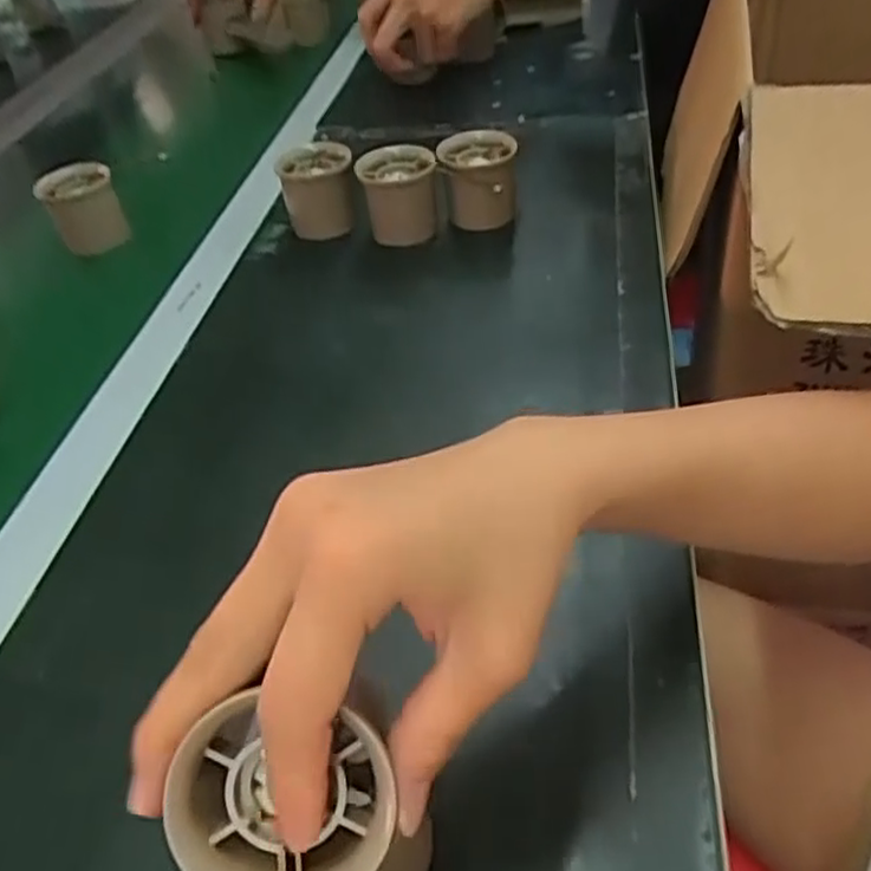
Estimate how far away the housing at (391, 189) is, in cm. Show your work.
Endpoints: (396, 144), (395, 247)
True size ≈ 7.5 cm
Size in the image = √((396 − 395)² + (247 − 144)²) = 103 px
Focal length ≈ 800 px
Depth = focal length × true size / size in the image = 800 × 7.5 / 103 = 58.3 cm
